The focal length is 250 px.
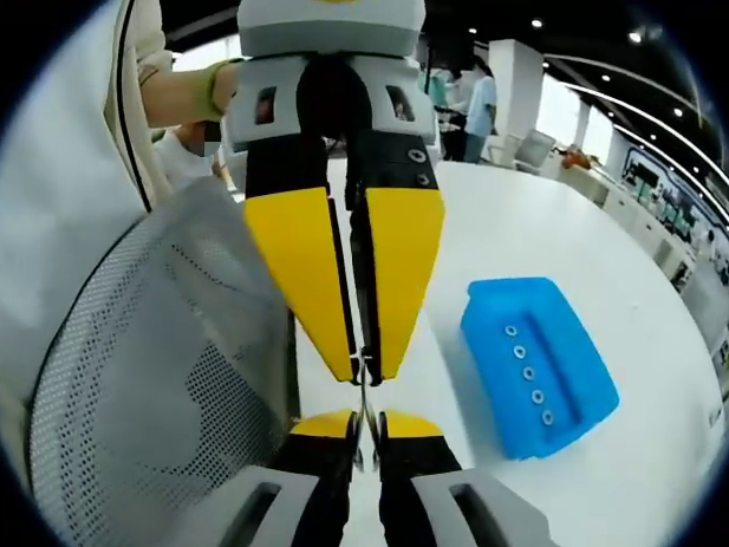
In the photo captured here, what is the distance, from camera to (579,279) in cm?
31.5

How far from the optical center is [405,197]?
0.224ft

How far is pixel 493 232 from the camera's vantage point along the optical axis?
399mm

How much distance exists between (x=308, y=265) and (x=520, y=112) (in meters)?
4.09

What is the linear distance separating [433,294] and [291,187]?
0.796 ft

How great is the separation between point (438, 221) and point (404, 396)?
170 mm

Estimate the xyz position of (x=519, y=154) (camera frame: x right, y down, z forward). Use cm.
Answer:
(131.3, -104.6, 166.0)

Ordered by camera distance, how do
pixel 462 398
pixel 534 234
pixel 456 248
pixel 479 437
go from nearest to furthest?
pixel 479 437 < pixel 462 398 < pixel 456 248 < pixel 534 234

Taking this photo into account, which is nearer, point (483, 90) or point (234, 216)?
point (234, 216)

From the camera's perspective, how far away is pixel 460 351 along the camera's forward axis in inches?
8.79

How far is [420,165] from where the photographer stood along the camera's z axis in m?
0.07

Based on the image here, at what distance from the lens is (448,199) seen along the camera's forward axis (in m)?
0.49

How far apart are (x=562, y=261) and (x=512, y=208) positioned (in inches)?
7.53

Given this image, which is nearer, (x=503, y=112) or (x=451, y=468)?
(x=451, y=468)

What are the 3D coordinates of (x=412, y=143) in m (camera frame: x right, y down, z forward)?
(0.016, -0.043, 0.074)

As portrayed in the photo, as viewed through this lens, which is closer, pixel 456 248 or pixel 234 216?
pixel 234 216

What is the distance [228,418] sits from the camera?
0.14m

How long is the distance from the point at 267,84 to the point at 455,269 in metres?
0.30

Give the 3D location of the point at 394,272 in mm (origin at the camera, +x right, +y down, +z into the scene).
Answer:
(7, 0, 61)

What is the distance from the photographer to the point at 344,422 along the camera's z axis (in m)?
0.08

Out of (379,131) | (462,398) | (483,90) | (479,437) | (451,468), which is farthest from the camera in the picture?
(483,90)

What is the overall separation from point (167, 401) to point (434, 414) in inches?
7.90

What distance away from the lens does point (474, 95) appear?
153.0 centimetres
